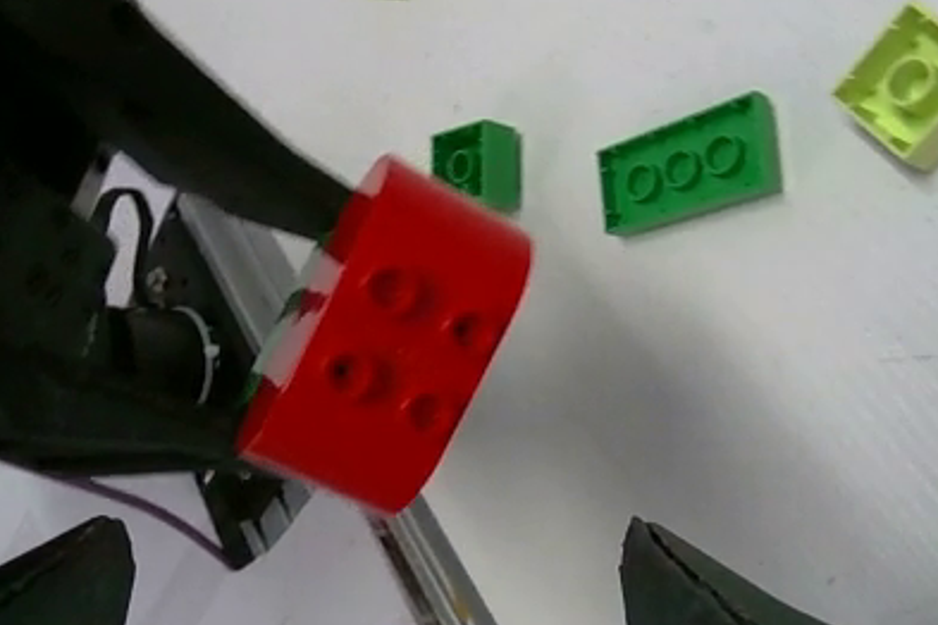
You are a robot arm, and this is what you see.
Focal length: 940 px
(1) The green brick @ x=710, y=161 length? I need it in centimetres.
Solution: 6.5 cm
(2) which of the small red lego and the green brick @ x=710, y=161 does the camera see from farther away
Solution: the green brick
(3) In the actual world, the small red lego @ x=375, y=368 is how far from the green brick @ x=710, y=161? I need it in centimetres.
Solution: 20.1 cm
